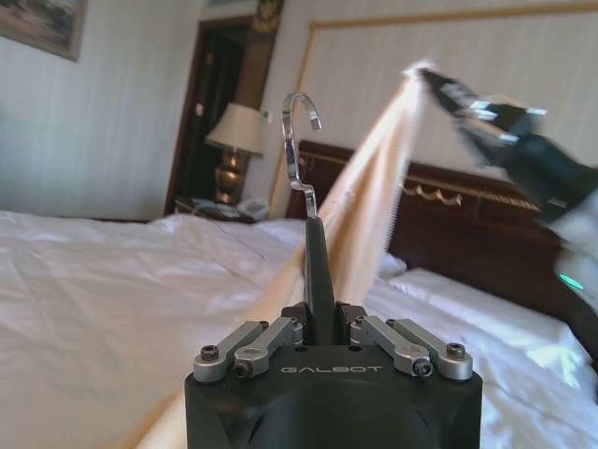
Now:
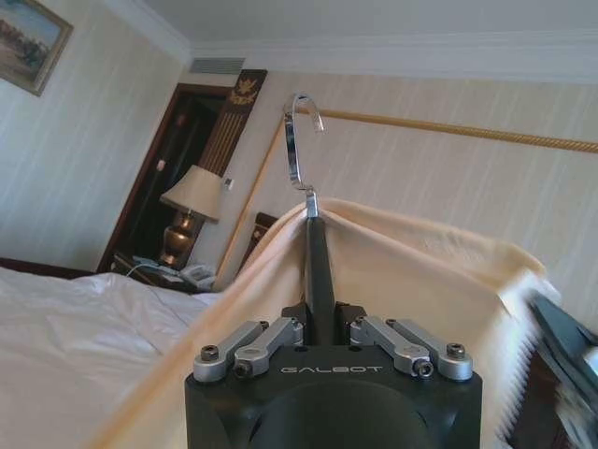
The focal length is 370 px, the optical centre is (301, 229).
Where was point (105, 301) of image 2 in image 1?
[178, 238]
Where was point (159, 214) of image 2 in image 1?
[207, 155]
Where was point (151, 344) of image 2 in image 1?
[224, 267]
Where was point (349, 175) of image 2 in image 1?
[386, 86]
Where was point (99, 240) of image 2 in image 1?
[159, 189]
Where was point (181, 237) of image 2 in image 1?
[231, 175]
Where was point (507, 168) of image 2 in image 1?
[560, 47]
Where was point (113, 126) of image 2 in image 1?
[148, 78]
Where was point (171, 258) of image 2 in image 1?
[226, 196]
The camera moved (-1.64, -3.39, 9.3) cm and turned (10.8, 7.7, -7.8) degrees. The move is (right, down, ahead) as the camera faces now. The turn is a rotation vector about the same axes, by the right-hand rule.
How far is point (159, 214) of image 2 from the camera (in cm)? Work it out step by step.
Match in image 1: (207, 155)
Lens distortion: small
With the camera's turn undone = (207, 155) rotated by (-10.8, -7.7, 7.8) degrees = (161, 208)
Parallax in y = 208 - 214 = -6 px, too small to triangulate
Depth by eye ≈ 352.2 cm
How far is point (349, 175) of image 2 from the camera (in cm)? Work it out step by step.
Match in image 1: (386, 86)
Lens distortion: small
With the camera's turn undone = (386, 86) rotated by (-10.8, -7.7, 7.8) degrees = (345, 172)
Parallax in x = 345 - 349 = -4 px, too small to triangulate
Depth by eye ≈ 225.6 cm
